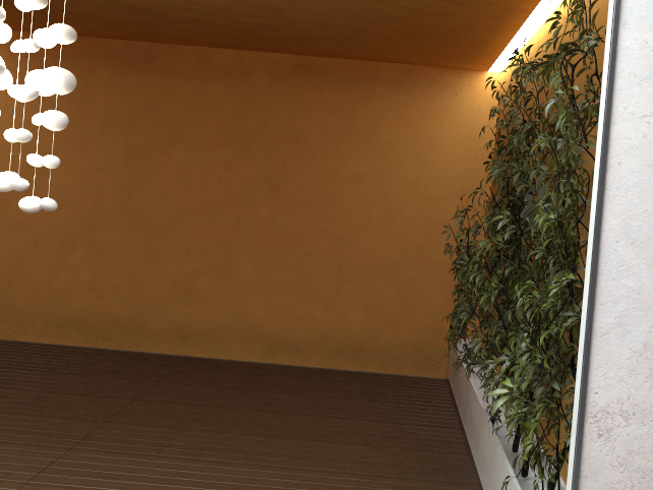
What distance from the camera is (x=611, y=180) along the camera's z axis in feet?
9.68

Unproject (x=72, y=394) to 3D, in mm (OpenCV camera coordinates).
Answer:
(-1900, 1122, 6976)

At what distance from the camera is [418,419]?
7.00 meters

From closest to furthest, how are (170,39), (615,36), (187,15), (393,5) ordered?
(615,36) < (393,5) < (187,15) < (170,39)

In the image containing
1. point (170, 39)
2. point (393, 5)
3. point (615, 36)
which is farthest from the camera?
point (170, 39)

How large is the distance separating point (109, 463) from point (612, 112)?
373 centimetres

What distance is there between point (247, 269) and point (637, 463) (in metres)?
6.13

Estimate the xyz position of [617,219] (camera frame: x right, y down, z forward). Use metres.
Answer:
(0.97, -0.09, 2.96)

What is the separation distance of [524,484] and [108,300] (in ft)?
17.4

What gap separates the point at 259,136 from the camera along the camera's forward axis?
8758mm

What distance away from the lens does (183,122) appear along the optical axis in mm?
8805

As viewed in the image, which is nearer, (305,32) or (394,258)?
(305,32)

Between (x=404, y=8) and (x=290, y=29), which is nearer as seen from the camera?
(x=404, y=8)

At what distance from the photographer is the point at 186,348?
8913mm

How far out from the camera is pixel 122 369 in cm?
801

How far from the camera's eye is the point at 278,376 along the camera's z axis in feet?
26.9

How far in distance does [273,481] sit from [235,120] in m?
4.36

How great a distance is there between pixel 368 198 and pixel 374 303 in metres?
1.02

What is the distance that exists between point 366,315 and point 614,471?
5799 mm

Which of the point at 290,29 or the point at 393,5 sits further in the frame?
the point at 290,29

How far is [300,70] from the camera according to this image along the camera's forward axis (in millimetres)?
8693

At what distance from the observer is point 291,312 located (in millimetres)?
8822

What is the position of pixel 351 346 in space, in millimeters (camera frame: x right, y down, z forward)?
(245, 977, 8794)
